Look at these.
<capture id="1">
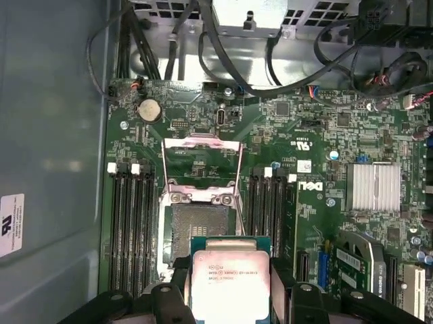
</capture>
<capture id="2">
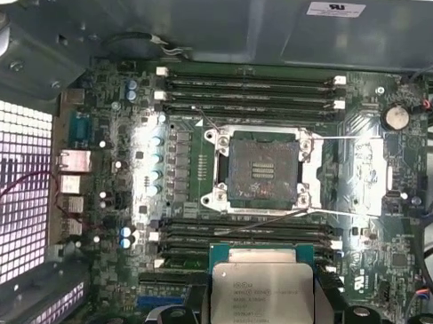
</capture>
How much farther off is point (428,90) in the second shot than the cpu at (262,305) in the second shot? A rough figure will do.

16cm

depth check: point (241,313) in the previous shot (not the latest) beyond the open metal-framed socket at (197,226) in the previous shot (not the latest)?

no

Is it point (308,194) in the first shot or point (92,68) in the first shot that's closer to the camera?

point (92,68) in the first shot

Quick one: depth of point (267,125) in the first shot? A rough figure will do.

25cm

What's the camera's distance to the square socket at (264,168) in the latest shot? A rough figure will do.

30cm

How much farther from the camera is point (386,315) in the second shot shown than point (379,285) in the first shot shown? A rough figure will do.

12cm

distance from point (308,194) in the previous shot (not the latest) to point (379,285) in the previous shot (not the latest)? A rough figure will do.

9cm

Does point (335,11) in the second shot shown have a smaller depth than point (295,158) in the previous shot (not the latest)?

yes

